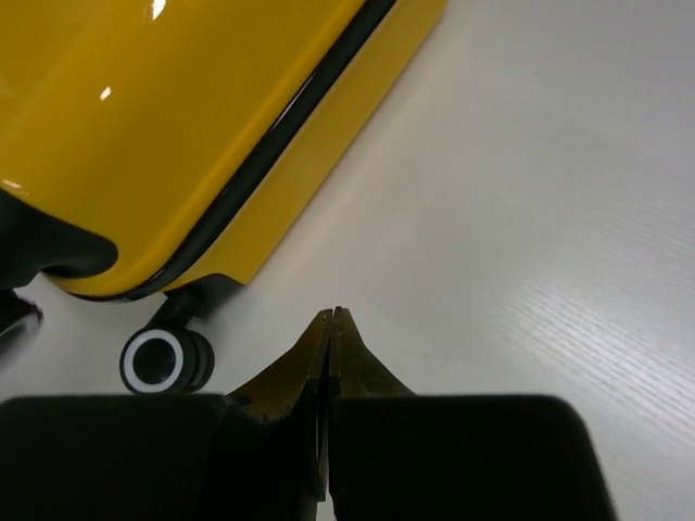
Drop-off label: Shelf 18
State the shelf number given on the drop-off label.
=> The drop-off label says shelf 18.
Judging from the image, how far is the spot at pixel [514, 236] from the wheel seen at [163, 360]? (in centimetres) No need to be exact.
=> 28 centimetres
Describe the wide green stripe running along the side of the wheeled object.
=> The stripe running along its side is black, not green.
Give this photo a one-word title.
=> Wheels
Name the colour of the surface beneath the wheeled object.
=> Off-white
